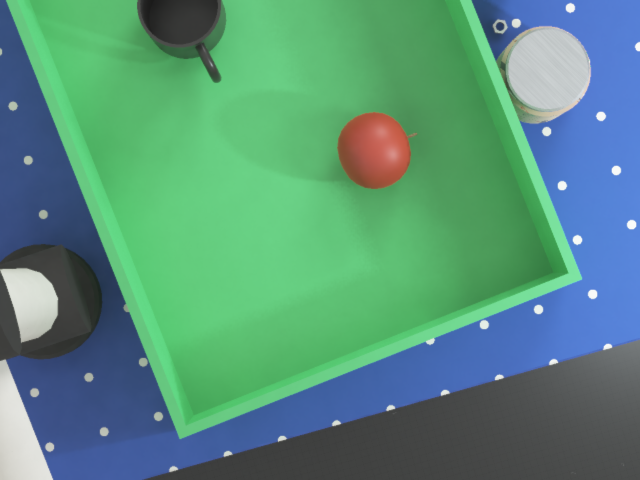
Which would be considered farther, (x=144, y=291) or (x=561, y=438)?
(x=561, y=438)

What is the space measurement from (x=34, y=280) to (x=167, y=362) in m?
0.217

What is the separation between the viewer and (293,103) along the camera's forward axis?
1908 mm

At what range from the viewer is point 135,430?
6.260 ft

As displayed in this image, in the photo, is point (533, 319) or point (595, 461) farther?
point (595, 461)

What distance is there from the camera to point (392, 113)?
6.261 feet

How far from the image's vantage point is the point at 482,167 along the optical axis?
190.8 cm

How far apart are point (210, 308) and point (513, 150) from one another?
1.102ft

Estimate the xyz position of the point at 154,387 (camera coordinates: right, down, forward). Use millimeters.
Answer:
(-163, 145, 1908)

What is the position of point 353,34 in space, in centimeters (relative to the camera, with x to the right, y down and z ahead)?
(3.3, -20.3, 190.9)

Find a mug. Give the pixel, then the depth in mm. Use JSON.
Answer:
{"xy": [185, 28], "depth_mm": 1905}

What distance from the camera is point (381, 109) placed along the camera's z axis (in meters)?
1.908

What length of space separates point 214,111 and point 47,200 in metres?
0.187

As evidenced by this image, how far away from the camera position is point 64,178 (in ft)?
6.268

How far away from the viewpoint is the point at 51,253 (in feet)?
5.826

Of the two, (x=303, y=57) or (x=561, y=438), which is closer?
(x=303, y=57)

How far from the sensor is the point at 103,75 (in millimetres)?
1909

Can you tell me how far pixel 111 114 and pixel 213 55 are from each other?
0.381 feet
